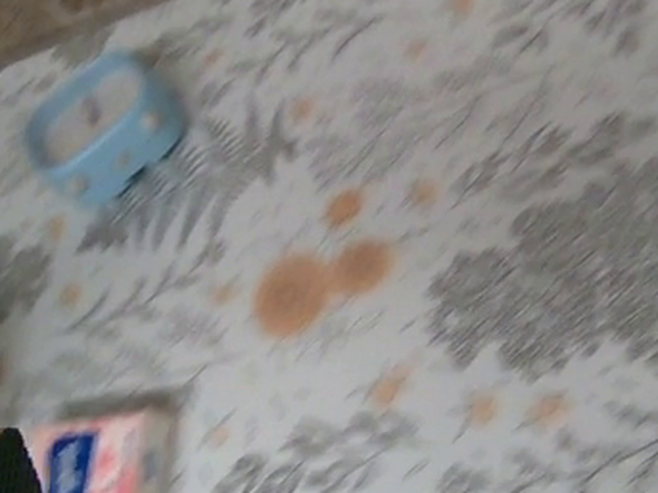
The camera depth at the holder near x=116, y=152 is 455 millimetres.
Measured from the camera, the surface at x=463, y=29 is 430 millimetres away.
The surface at x=298, y=398 has a depth from the camera of 377 millimetres.
